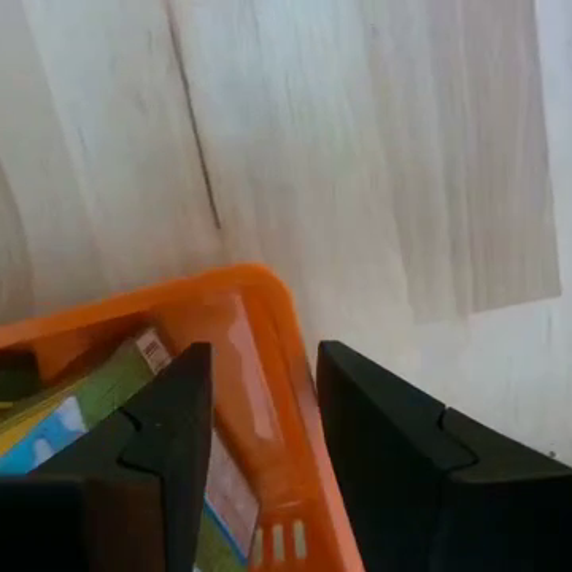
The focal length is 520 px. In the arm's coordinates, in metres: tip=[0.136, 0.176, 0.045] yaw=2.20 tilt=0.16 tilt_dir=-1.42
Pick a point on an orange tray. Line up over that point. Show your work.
Orange tray: pixel (196, 318)
Where the gripper would land: (286, 295)
Gap right in the image ≈ -0.027 m
Gap up in the image ≈ -0.007 m
Image right, in the arm's axes = (cos(yaw), sin(yaw)) = (cos(2.20), sin(2.20)) = (-0.589, 0.808)
Image up, in the arm's axes = (-sin(yaw), cos(yaw)) = (-0.808, -0.589)
Move = gap right × image right + gap up × image up = -0.027 × (-0.589, 0.808) + (-0.007) × (-0.808, -0.589) = (0.022, -0.018) m
New position = tip + move = (0.136, 0.176) + (0.022, -0.018) = (0.158, 0.158) m
Distance to move = √(0.022² + (-0.018)²) = 0.028 m
Already lined up (within 0.02 m)? 0.028 ≥ 0.02, so no
